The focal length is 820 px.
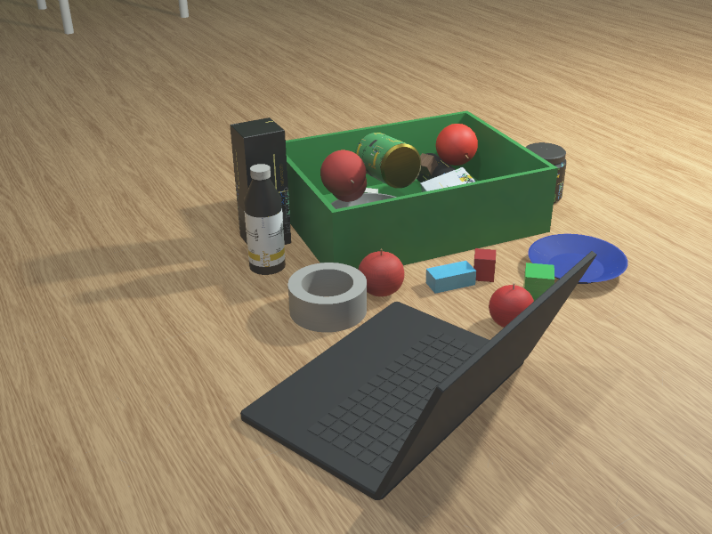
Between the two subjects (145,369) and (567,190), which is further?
(567,190)

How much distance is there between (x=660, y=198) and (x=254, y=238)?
771mm

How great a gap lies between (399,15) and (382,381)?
194.7 centimetres

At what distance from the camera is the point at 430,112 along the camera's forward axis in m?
1.928

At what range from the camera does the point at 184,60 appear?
2306 mm

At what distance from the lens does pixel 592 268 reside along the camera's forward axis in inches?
51.21

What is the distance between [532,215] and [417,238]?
8.50 inches

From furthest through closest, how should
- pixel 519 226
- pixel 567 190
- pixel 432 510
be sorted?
pixel 567 190 > pixel 519 226 > pixel 432 510

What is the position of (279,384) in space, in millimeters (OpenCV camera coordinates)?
(-97, 150, 1045)

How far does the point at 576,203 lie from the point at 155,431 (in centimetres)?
88.8

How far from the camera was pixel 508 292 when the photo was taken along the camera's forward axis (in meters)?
1.143

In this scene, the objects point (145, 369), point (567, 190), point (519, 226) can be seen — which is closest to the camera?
point (145, 369)

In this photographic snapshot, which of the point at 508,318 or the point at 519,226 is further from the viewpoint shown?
the point at 519,226

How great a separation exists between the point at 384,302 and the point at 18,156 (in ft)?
3.109

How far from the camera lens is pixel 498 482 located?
0.912m

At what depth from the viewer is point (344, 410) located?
99.9 cm

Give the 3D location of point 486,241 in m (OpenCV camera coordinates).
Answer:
(0.217, -0.042, 1.368)

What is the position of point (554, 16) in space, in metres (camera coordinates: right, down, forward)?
(0.653, -0.823, 2.694)

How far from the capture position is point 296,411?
100.0cm

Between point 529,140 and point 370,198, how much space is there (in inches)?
19.30

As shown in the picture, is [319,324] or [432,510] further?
[319,324]

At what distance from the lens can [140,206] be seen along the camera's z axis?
1515 mm

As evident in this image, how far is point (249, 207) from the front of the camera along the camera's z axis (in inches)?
49.10
